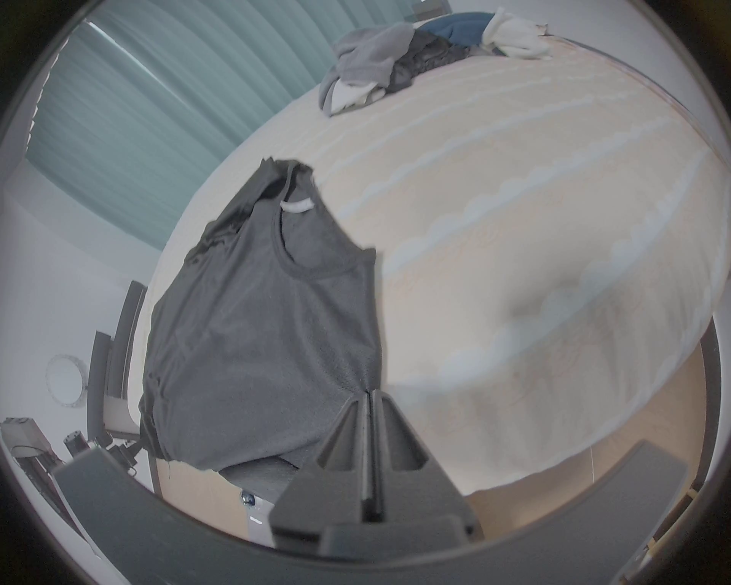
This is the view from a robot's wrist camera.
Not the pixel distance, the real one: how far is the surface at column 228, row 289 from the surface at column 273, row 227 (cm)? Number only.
9.0
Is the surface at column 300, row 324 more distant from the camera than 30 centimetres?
No.
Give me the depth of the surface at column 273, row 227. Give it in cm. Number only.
19.8
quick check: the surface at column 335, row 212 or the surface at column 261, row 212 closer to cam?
surface at column 335, row 212
